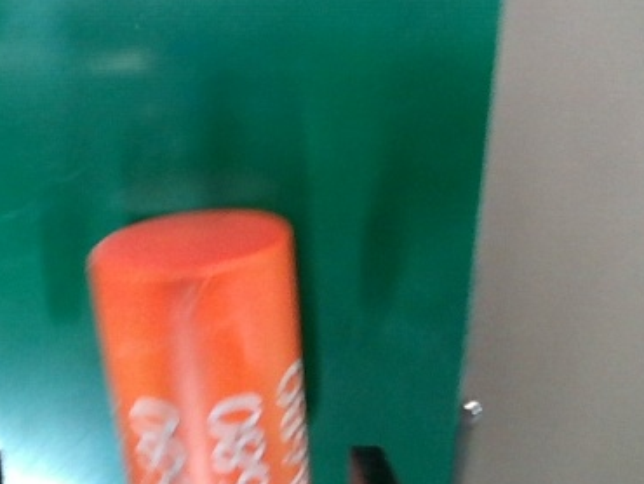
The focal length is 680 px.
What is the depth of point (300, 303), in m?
0.179
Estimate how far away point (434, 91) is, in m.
0.163
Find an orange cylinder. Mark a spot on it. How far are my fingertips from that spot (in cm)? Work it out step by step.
Where the fingertips would meet: at (180, 471), depth ≈ 16.4 cm
Orange cylinder: at (192, 288), depth ≈ 14.1 cm
Forward = object depth − fingertip depth = 14.1 − 16.4 = -2.3 cm
Right of the fingertips ≈ 0.4 cm
Down from the fingertips ≈ -4.7 cm
Distance = √(forward² + right² + down²) = √((-2.3)² + 0.4² + (-4.7)²) = 5.2 cm
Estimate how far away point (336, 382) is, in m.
0.186
